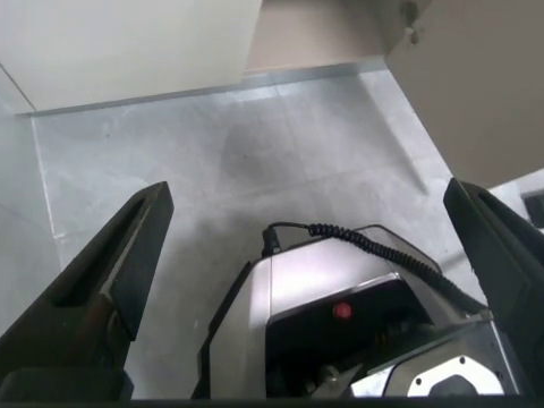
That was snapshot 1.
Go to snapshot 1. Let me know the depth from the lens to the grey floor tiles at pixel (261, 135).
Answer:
Maybe 86.9 centimetres.
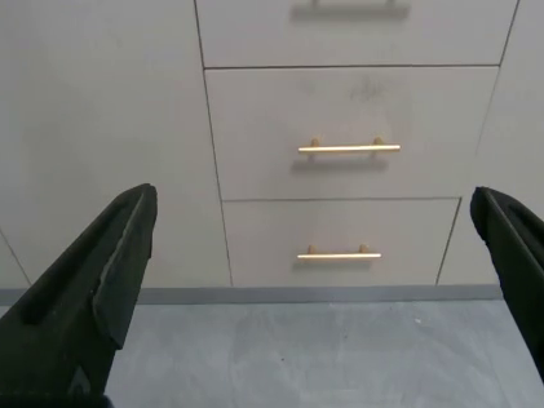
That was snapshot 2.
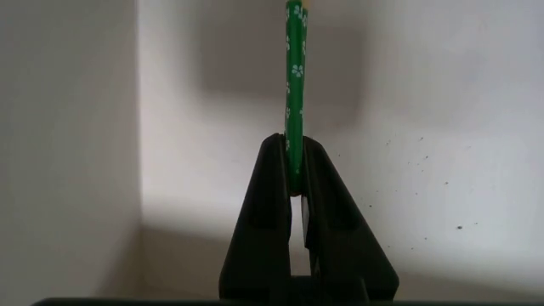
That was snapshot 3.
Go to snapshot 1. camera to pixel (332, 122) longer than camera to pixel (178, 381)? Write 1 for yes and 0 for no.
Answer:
1
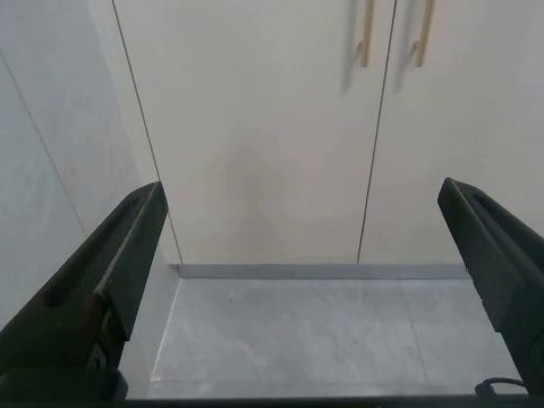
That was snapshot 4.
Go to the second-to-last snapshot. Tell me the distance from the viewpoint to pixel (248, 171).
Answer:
Roughly 18.0 centimetres from the viewpoint.
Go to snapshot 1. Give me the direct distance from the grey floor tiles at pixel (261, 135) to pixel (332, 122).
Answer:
Around 18.9 centimetres, point to point.
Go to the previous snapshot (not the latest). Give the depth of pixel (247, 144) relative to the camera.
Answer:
Depth: 17.3 centimetres.
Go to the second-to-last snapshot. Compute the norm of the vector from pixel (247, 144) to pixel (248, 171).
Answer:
That's roughly 1.8 centimetres.
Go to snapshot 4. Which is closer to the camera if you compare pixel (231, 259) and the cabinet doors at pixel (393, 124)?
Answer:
The cabinet doors at pixel (393, 124) are the nearer one.
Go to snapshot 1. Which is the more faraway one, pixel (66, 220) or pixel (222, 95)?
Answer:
Pixel (222, 95) is farther.
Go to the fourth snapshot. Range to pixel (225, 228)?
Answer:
About 74.6 centimetres.
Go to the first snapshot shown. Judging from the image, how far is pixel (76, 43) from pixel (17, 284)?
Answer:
~34.8 centimetres
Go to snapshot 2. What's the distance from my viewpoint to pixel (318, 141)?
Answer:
Approximately 64.0 centimetres.
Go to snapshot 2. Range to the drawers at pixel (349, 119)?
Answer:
I'd estimate 61.3 centimetres.
